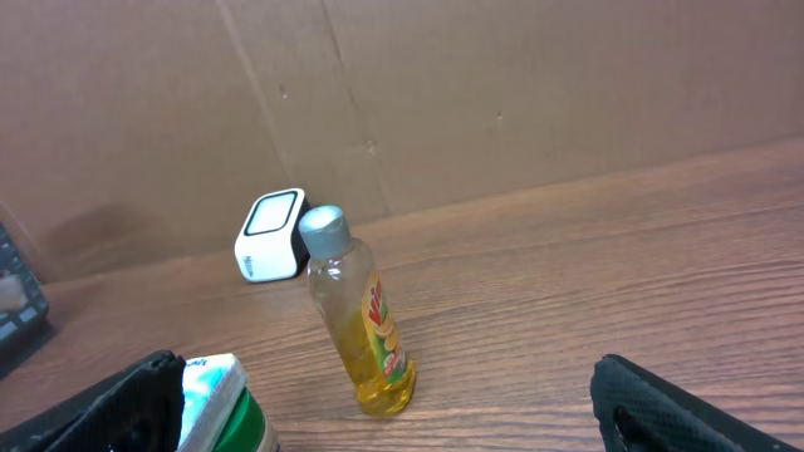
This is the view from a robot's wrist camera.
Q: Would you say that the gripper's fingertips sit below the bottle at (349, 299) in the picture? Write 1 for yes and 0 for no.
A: 1
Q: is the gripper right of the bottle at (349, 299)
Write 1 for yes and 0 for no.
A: 1
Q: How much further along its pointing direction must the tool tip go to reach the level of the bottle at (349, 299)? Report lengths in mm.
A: 158
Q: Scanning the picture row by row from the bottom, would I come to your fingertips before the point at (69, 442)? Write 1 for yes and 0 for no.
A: 0
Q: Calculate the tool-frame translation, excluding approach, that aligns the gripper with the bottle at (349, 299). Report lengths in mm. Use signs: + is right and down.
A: -34, 89
